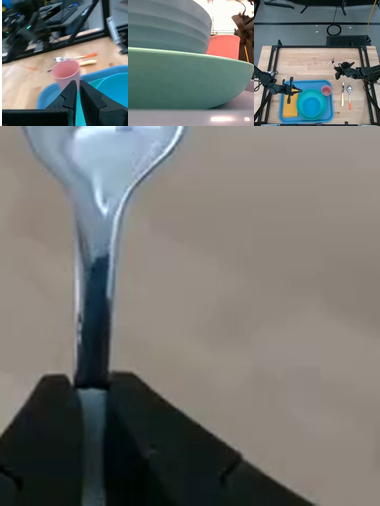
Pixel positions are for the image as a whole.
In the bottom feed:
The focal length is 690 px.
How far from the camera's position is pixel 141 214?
0.328 meters

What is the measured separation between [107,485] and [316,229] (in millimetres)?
235

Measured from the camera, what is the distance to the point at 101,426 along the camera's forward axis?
9.1 cm

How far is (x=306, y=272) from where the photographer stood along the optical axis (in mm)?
298

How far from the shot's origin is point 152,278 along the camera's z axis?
0.997 ft

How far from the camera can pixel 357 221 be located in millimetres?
312

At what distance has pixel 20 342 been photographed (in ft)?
0.949

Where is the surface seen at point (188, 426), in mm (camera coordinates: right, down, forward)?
(-1, 13, 88)

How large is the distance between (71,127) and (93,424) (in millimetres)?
43

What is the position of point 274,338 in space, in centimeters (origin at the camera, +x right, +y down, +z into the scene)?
(3.0, 0.8, 28.0)

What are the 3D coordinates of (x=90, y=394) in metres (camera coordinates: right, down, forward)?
(-0.014, 0.011, 0.097)

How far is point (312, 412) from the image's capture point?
26.1cm

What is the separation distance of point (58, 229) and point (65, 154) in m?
0.234

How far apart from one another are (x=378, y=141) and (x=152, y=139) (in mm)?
260

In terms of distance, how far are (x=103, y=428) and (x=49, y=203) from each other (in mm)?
265

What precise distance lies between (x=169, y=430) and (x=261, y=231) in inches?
9.28

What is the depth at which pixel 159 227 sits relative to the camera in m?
0.321

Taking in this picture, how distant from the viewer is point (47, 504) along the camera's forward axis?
0.209 ft
